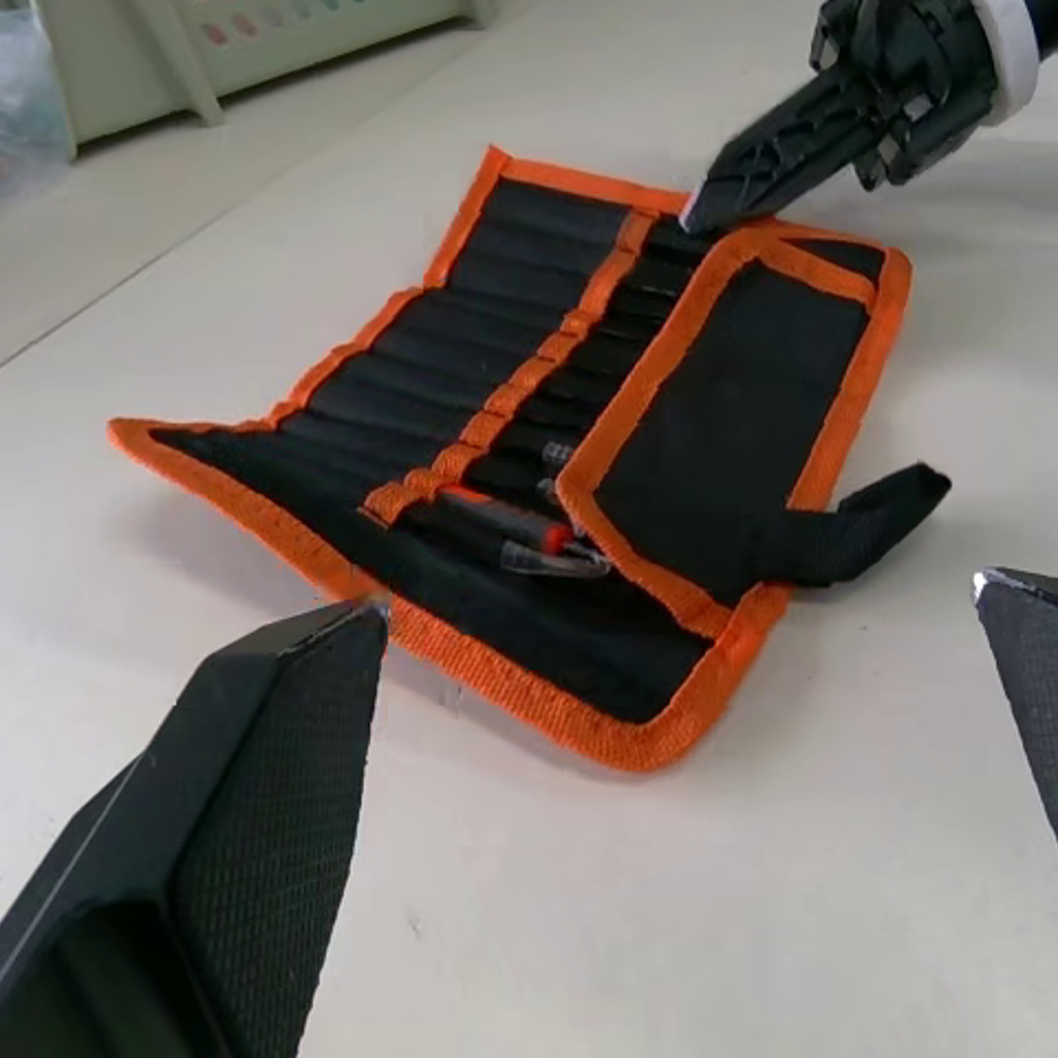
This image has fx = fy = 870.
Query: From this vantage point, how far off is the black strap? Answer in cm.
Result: 20.5
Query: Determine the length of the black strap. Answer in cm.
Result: 4.9
